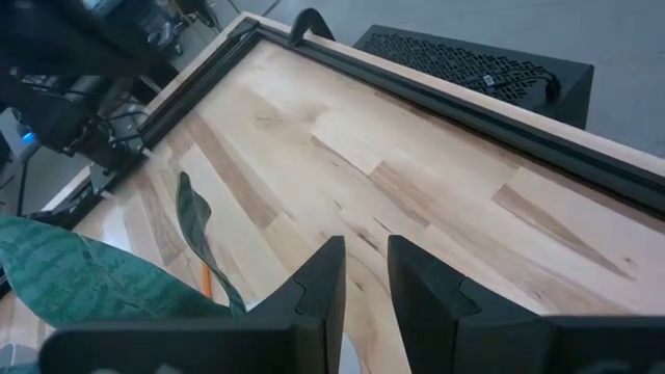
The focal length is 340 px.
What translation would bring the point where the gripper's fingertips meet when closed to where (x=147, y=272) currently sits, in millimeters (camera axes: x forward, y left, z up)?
(82, 117, -29)

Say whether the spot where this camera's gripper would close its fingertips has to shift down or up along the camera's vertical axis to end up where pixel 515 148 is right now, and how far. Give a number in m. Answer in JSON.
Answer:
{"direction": "up", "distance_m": 0.055}

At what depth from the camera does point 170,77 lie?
40.56 inches

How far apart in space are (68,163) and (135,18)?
297.8 cm

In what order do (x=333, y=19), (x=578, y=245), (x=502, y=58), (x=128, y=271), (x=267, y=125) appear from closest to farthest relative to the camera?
(x=128, y=271) < (x=578, y=245) < (x=267, y=125) < (x=502, y=58) < (x=333, y=19)

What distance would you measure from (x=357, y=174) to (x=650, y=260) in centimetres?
24.8

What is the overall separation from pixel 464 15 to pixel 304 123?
166.9 centimetres

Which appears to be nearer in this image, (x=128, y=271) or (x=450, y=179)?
(x=128, y=271)

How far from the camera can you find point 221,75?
66.3 cm

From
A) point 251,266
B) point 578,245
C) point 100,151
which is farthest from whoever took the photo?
point 100,151

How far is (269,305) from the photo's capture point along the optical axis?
0.063 m

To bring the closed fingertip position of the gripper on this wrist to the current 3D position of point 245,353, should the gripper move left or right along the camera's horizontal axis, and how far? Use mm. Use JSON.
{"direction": "left", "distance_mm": 20}

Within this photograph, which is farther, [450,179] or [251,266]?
[251,266]

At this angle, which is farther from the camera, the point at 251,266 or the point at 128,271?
the point at 251,266

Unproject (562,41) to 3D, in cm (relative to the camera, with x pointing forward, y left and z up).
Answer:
(136.7, -93.7, 60.8)

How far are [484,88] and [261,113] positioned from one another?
45.3 centimetres

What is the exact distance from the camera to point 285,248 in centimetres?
37.0

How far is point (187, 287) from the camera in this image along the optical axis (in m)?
0.201

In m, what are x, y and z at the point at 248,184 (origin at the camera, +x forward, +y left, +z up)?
(0.456, 0.115, 0.006)

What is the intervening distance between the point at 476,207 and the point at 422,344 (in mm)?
237

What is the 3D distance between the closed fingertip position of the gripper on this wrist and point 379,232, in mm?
221

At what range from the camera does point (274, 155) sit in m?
0.463

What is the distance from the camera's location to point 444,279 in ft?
0.243

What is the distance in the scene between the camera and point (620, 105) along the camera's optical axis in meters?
1.128

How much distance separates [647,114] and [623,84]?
15.1cm

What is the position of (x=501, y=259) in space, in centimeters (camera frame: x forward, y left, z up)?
(26.3, -13.1, -5.5)

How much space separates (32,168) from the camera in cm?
354.2
